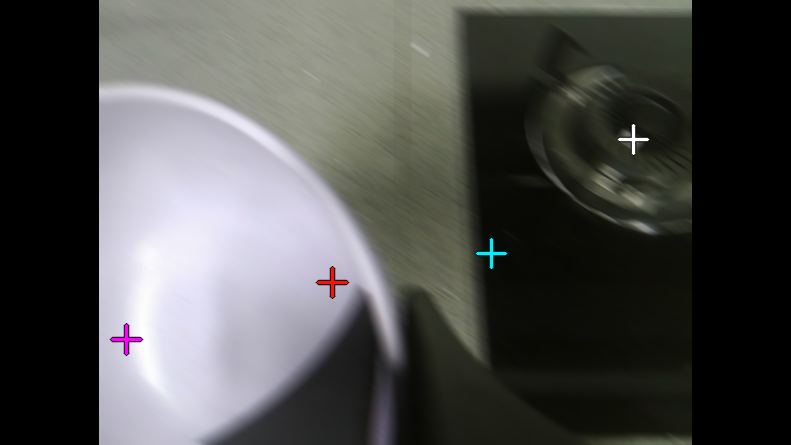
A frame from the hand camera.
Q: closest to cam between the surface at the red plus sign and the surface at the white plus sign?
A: the surface at the red plus sign
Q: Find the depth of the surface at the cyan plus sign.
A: approx. 373 mm
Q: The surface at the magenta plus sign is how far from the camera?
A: approx. 152 mm
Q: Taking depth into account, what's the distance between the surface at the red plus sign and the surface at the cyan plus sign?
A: approx. 256 mm
